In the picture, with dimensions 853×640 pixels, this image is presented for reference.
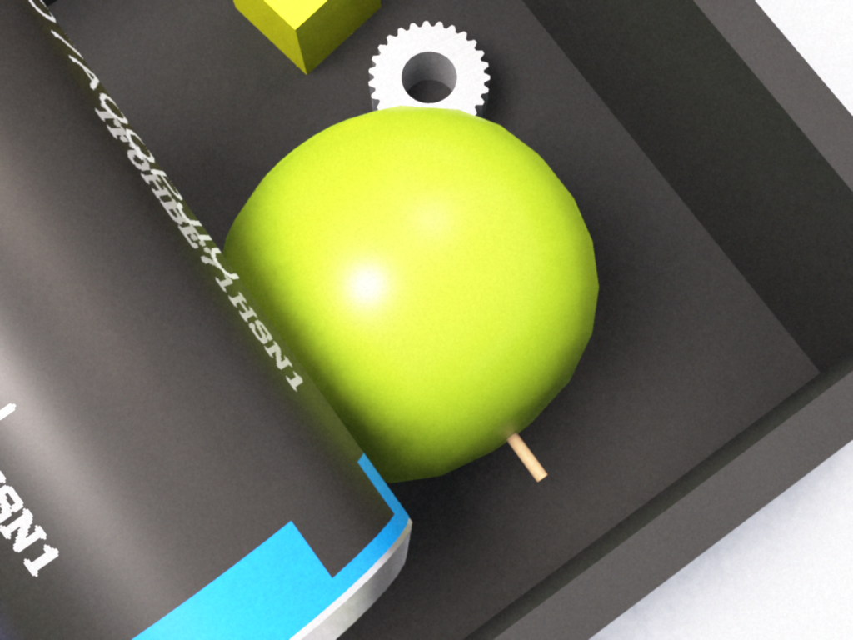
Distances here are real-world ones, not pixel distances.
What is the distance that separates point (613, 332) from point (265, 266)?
9.8 centimetres

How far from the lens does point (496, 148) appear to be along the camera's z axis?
9.07 inches

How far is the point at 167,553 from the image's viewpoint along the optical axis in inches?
6.79

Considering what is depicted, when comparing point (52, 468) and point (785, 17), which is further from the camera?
point (785, 17)

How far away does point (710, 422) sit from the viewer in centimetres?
28.4

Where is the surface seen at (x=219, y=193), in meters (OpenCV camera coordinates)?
(-0.049, -0.030, 0.297)

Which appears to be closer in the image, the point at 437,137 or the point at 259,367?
the point at 259,367

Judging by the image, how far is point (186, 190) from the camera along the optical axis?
0.297 m

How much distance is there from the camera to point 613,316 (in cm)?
28.9

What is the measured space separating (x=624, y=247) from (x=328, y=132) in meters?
0.088

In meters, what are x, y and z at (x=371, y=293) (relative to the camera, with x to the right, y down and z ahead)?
(-0.009, -0.004, 0.214)

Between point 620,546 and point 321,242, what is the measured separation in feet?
0.238

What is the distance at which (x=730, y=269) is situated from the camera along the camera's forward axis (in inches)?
11.47

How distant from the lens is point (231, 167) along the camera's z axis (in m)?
0.298

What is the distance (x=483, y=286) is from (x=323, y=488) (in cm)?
5.0

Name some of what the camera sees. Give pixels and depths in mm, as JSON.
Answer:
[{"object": "gear", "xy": [430, 63], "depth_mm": 293}]

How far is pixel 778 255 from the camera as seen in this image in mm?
266

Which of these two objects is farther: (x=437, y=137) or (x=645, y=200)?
(x=645, y=200)
